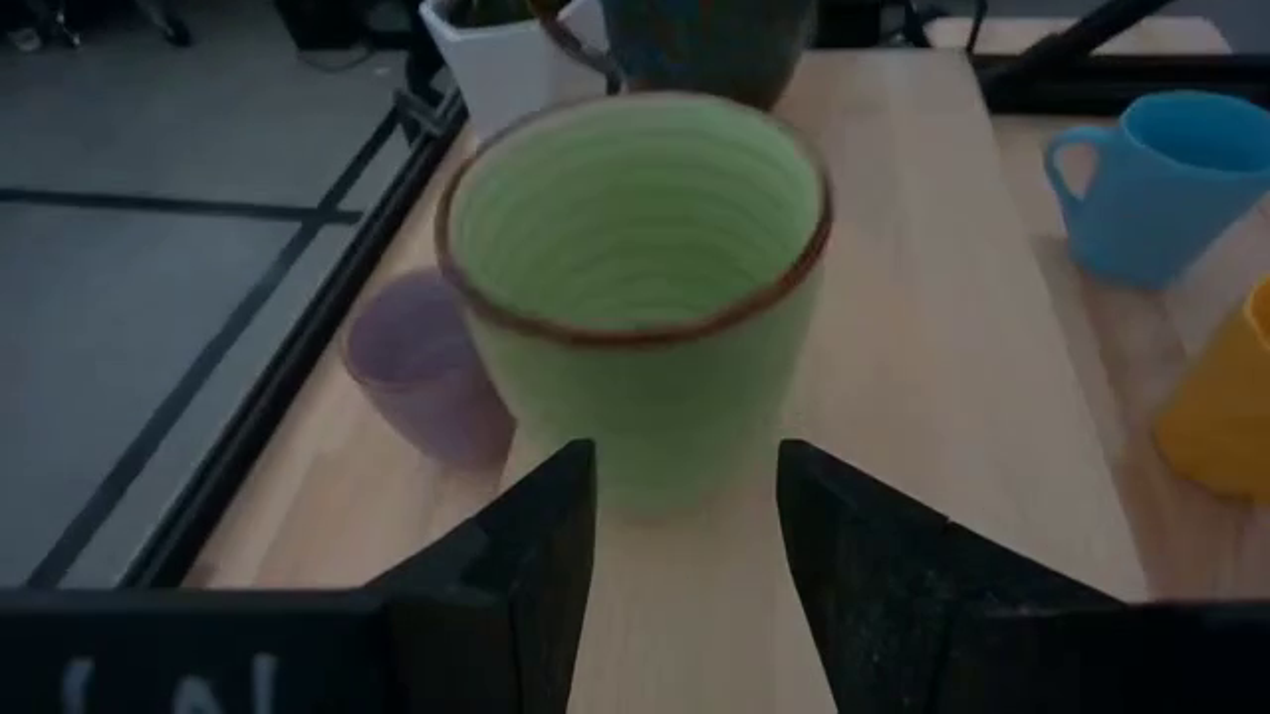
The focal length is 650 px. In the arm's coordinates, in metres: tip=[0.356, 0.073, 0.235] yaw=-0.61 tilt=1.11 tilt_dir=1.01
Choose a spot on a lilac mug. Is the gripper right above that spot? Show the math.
Lilac mug: pixel (411, 359)
Where the gripper would land: (709, 654)
Offset right in the picture: about -0.158 m
Offset up in the picture: about 0.192 m
Picture right, in the arm's axes = (cos(yaw), sin(yaw)) = (cos(-0.61), sin(-0.61)) = (0.820, -0.573)
Picture up, in the arm's axes = (-sin(yaw), cos(yaw)) = (0.573, 0.820)
Move = offset right * picture right + offset up * picture up = -0.158 * (0.820, -0.573) + 0.192 * (0.573, 0.820) = (-0.020, 0.248) m
Goal = tip + move = (0.356, 0.073) + (-0.020, 0.248) = (0.336, 0.321) m
Length of the move = sqrt((-0.020)^2 + 0.248^2) = 0.249 m
Lined up (within 0.02 m)? 0.249 >= 0.02, so no
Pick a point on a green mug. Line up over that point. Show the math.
Green mug: pixel (637, 215)
Where the gripper would land: (709, 654)
Offset right in the picture: about -0.012 m
Offset up in the picture: about 0.096 m
Picture right, in the arm's axes = (cos(yaw), sin(yaw)) = (cos(-0.61), sin(-0.61)) = (0.820, -0.573)
Picture up, in the arm's axes = (-sin(yaw), cos(yaw)) = (0.573, 0.820)
Move = offset right * picture right + offset up * picture up = -0.012 * (0.820, -0.573) + 0.096 * (0.573, 0.820) = (0.045, 0.086) m
Goal = tip + move = (0.356, 0.073) + (0.045, 0.086) = (0.401, 0.159) m
Length of the move = sqrt(0.045^2 + 0.086^2) = 0.097 m
Lined up before the move (within 0.02 m)? 0.097 >= 0.02, so no
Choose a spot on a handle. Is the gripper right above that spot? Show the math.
Handle: pixel (1086, 135)
Where the gripper would land: (709, 654)
Offset right in the picture: about 0.266 m
Offset up in the picture: about 0.330 m
Picture right, in the arm's axes = (cos(yaw), sin(yaw)) = (cos(-0.61), sin(-0.61)) = (0.820, -0.573)
Picture up, in the arm's axes = (-sin(yaw), cos(yaw)) = (0.573, 0.820)
Move = offset right * picture right + offset up * picture up = 0.266 * (0.820, -0.573) + 0.330 * (0.573, 0.820) = (0.407, 0.118) m
Goal = tip + move = (0.356, 0.073) + (0.407, 0.118) = (0.763, 0.191) m
Length of the move = sqrt(0.407^2 + 0.118^2) = 0.424 m
Lined up (within 0.02 m)? 0.424 >= 0.02, so no
